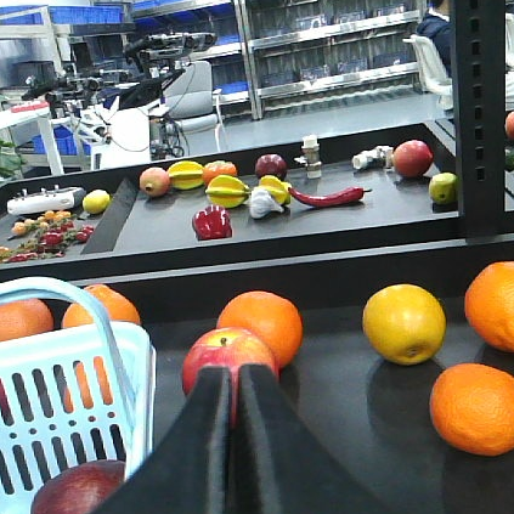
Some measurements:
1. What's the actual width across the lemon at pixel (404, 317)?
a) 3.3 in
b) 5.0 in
a)
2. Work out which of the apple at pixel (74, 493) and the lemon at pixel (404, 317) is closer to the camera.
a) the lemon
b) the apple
b)
